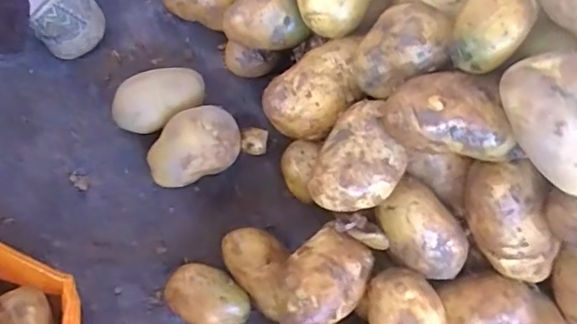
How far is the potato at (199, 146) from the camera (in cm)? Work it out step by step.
Edges: (147, 163), (238, 126)
Physical span: about 10.2 cm
Span in pixels = sqrt((238 - 147)^2 + (163 - 126)^2) = 98 px
Focal length: about 530 px
Depth = focal length * physical span / span in pixels = 530 * 10.2 / 98 = 55.2 cm
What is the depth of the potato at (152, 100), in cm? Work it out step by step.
Edges: (113, 119), (201, 75)
Physical span: about 10.5 cm
Span in pixels = sqrt((201 - 113)^2 + (119 - 75)^2) = 98 px
Depth = focal length * physical span / span in pixels = 530 * 10.5 / 98 = 56.8 cm
